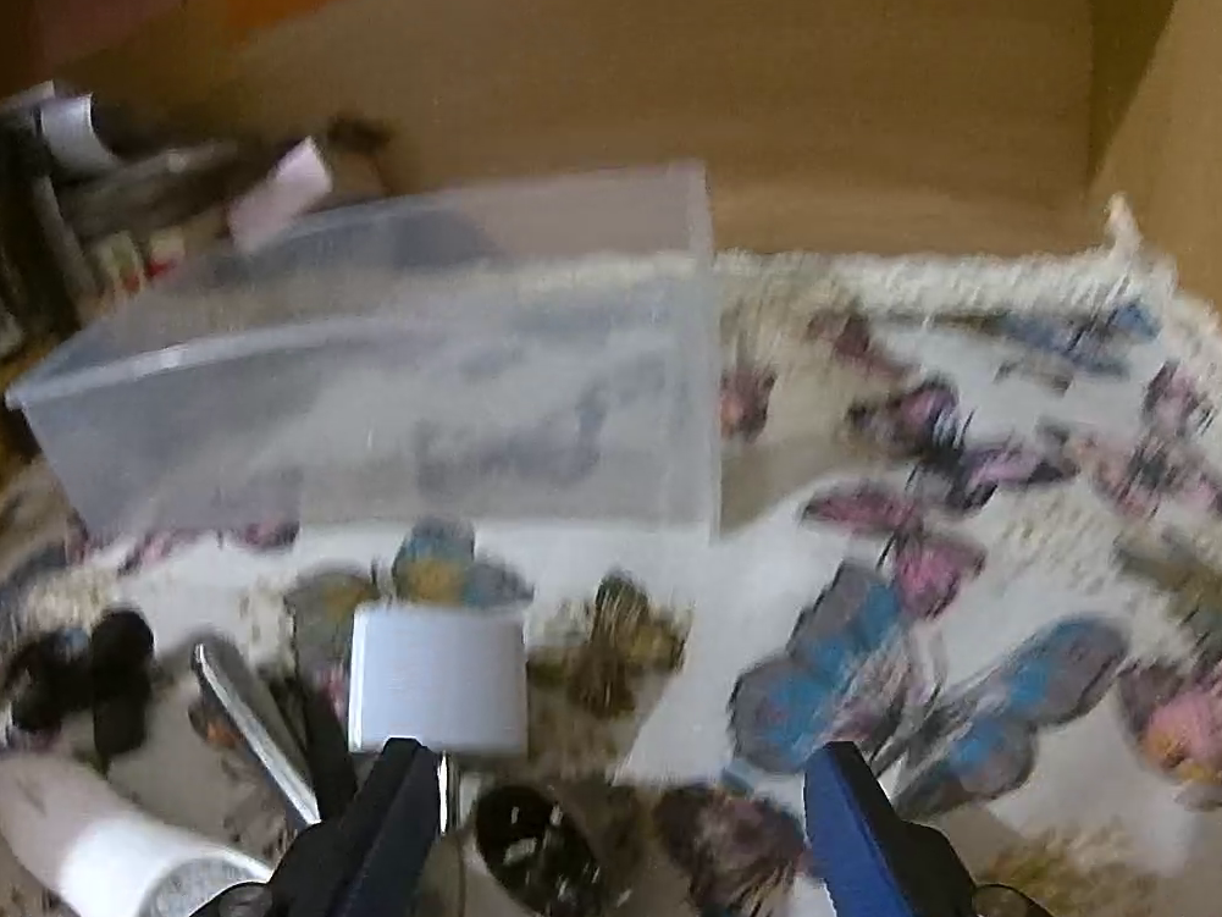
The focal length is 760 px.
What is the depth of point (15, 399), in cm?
20.8
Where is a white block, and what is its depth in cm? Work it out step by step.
Location: (437, 681)
Edge pixels: (348, 676), (526, 682)
Size in pixels = sqrt((526 - 348)^2 + (682 - 676)^2) = 178 px
Physical size ≈ 3.6 cm
Depth = focal length * physical size / size in pixels = 760 * 3.6 / 178 = 15.4 cm
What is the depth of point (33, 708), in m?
0.181
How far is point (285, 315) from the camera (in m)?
0.368
